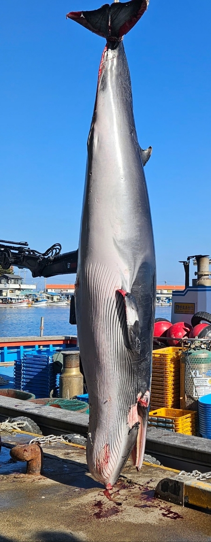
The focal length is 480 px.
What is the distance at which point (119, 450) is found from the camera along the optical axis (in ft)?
10.7

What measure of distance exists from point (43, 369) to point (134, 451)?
9.37 metres

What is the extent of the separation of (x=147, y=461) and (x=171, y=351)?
3879 mm

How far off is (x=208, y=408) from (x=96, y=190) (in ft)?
15.5

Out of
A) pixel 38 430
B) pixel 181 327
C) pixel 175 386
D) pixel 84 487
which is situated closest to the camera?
pixel 84 487

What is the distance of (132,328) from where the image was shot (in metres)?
3.15

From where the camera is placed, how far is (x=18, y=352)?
1748cm

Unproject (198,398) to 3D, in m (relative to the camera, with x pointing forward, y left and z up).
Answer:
(7.96, -1.53, -2.11)

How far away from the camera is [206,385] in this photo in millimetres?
8039

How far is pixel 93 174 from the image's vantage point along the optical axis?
336 cm

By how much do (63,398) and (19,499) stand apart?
7005mm

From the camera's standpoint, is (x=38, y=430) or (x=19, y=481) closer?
(x=19, y=481)

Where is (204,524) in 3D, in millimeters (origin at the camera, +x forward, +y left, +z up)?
(3486, -718, -1840)

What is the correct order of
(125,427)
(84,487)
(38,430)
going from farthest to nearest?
(38,430) > (84,487) > (125,427)

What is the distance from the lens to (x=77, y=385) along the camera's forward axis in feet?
35.6

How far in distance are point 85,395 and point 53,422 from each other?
3.15 metres

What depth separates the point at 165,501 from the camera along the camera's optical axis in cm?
391

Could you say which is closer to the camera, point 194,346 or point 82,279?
point 82,279

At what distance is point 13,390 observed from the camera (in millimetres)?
9156

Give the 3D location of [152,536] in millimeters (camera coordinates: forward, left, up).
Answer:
(3250, -321, -1795)

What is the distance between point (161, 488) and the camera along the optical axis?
13.0ft

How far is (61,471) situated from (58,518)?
1.17m

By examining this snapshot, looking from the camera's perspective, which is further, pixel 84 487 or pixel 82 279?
pixel 84 487
